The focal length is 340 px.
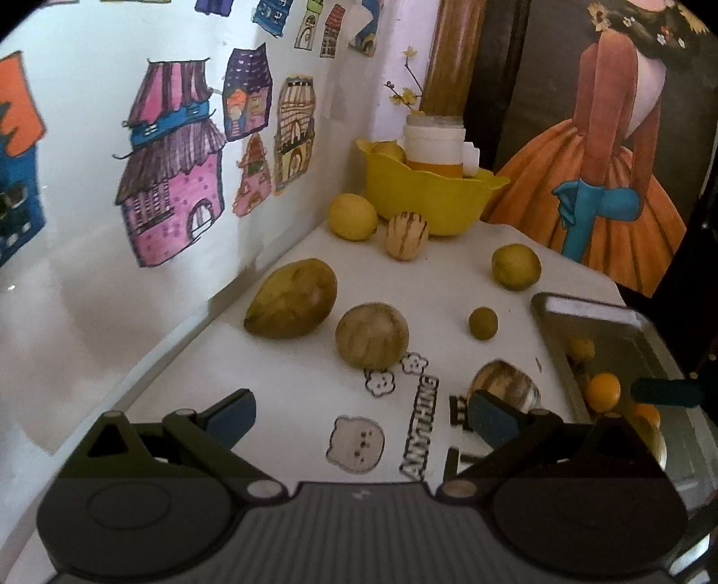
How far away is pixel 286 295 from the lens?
0.731 feet

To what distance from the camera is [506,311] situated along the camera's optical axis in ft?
1.093

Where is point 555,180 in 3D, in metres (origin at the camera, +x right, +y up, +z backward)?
(0.462, 0.314, -0.651)

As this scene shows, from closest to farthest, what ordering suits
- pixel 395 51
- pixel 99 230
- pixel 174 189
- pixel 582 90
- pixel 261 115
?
1. pixel 99 230
2. pixel 174 189
3. pixel 261 115
4. pixel 395 51
5. pixel 582 90

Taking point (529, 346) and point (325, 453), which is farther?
point (529, 346)

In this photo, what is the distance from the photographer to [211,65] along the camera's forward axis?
13.3 centimetres

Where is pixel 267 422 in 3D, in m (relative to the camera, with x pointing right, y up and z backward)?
(-0.056, -0.065, -0.186)

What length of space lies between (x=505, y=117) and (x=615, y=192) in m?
0.333

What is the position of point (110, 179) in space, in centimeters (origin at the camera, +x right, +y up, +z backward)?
(-11.4, 6.0, -11.0)

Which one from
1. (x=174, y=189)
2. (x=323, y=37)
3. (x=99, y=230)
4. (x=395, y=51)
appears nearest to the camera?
(x=99, y=230)

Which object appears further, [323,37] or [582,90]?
[582,90]

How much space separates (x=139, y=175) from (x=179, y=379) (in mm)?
129

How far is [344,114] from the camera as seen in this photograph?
35.8 cm

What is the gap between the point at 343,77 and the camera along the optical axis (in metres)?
0.310

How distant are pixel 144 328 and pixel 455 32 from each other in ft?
1.905

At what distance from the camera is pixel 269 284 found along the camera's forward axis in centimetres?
22.7

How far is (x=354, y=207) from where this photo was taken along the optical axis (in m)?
0.372

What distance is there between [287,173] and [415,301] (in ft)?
0.550

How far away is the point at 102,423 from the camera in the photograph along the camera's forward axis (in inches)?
2.94

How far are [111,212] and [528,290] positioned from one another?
0.418m

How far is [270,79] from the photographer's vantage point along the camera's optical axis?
19.2 cm

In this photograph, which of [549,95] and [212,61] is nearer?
[212,61]

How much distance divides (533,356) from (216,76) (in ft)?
1.086
